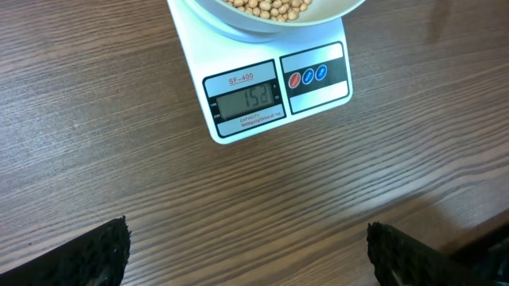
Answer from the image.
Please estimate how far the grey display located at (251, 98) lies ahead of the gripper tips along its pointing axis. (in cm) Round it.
16 centimetres
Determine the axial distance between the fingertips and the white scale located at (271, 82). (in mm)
166 millimetres
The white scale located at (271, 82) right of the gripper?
yes
